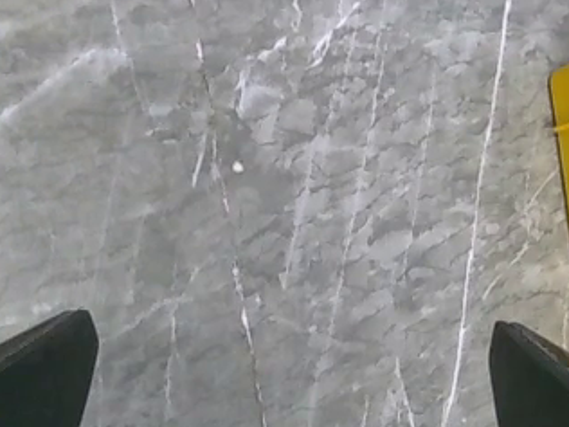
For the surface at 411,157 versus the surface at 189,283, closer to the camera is the surface at 189,283.
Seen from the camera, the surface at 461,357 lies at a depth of 37.1 cm.
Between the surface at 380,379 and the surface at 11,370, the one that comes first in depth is the surface at 11,370.
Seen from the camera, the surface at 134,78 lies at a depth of 31.4 cm.
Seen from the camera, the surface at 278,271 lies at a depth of 33.3 cm.
